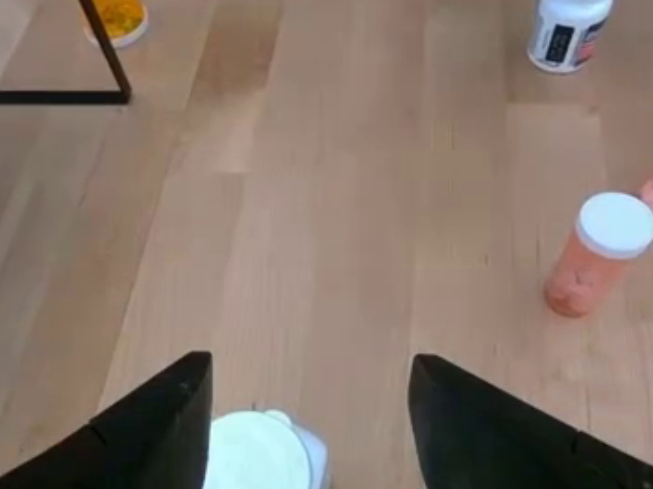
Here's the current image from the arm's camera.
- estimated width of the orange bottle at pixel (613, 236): 1.0 in
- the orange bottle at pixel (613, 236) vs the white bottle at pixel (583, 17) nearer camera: the orange bottle
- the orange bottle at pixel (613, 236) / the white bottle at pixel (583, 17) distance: 6.8 in
